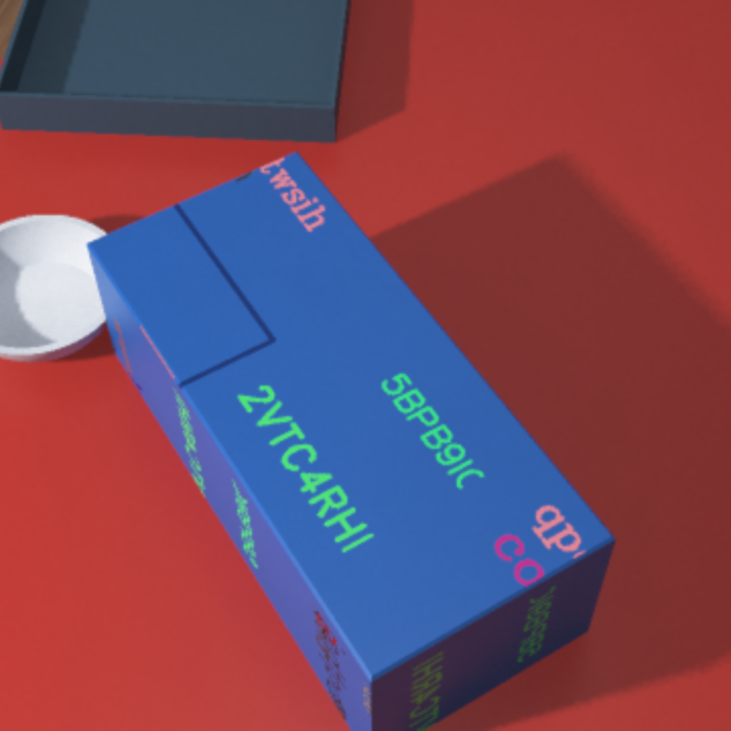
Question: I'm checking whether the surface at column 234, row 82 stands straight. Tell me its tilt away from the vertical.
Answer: 90 deg.

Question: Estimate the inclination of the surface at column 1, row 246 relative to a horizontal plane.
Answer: 65 deg.

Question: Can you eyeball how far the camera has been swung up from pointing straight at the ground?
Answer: 36 deg.

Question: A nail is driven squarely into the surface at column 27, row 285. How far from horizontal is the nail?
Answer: 90 deg.

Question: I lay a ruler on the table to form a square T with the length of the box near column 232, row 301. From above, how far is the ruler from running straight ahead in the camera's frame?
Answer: 58 deg.

